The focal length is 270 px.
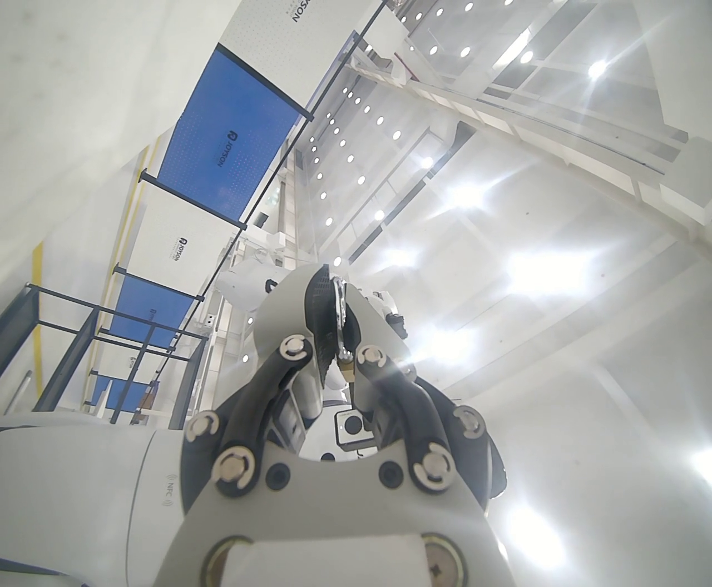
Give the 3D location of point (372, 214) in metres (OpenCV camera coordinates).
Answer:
(0.822, -2.364, 7.991)

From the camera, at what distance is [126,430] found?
1.257ft

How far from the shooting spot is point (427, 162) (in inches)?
282.47

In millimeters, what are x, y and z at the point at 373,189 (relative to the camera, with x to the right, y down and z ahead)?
(838, -3134, 7969)

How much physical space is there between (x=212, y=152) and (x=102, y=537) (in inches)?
124.42

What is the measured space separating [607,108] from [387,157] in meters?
5.220

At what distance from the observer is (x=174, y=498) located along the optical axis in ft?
1.107

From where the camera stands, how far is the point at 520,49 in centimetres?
540.4

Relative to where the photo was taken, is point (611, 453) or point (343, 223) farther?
point (343, 223)

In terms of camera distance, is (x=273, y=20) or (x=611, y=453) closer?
(x=273, y=20)

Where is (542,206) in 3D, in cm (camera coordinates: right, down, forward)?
(360.1, -159.5, 472.9)

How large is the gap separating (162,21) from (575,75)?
284.13 inches

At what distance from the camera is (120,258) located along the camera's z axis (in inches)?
138.12

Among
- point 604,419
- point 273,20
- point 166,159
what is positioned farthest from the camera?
point 604,419

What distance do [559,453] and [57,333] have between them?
5850 millimetres

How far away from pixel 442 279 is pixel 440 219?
153.3 cm

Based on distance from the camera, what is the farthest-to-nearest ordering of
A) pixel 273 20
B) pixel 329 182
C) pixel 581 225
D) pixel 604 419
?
pixel 329 182, pixel 581 225, pixel 604 419, pixel 273 20

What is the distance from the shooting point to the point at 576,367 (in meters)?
3.585

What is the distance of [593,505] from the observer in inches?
113.42

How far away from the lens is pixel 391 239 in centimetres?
705.1

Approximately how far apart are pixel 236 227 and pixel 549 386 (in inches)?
192.76

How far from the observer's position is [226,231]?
3320 millimetres

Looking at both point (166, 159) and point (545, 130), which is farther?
point (545, 130)
